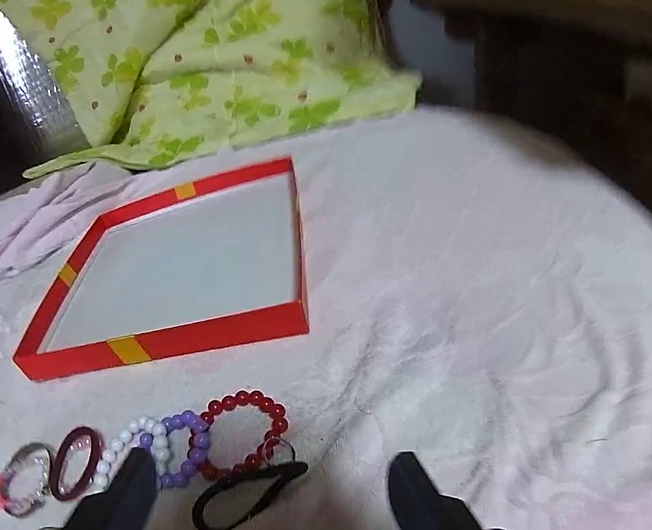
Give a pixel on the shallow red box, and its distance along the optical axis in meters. (193, 336), 0.282m
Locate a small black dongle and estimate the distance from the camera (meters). Can't see any small black dongle
